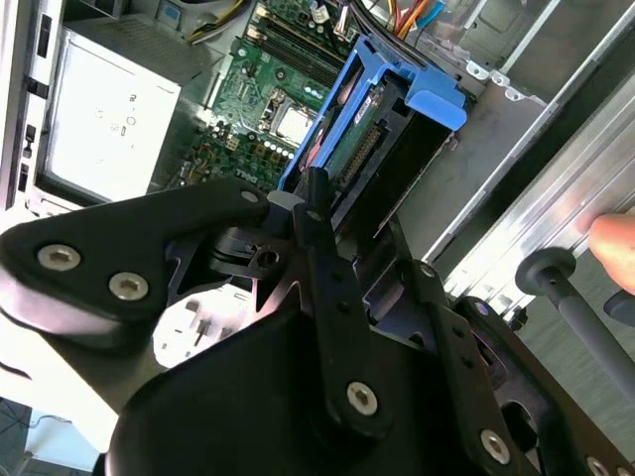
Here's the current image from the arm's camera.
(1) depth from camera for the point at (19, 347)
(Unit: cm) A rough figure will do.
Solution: around 7 cm
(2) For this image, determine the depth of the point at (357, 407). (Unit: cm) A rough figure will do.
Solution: around 6 cm
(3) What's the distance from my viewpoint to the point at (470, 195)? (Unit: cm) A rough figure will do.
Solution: around 35 cm
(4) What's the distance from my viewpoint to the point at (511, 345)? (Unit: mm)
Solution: around 107 mm
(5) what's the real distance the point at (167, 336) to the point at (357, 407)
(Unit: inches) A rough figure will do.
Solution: around 25 in
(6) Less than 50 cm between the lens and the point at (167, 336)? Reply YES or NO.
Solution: NO
